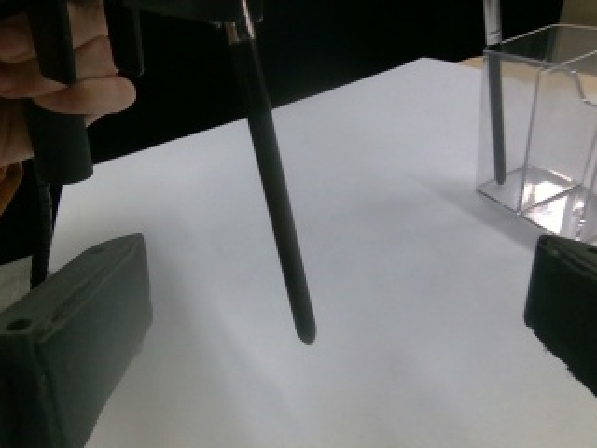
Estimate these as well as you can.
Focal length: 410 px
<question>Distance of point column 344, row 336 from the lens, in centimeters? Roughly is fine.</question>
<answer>21 centimeters</answer>
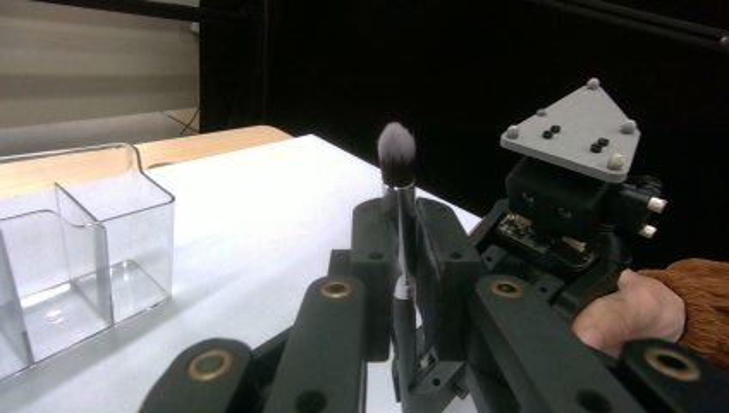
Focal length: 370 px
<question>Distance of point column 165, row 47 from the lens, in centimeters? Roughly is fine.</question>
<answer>147 centimeters</answer>
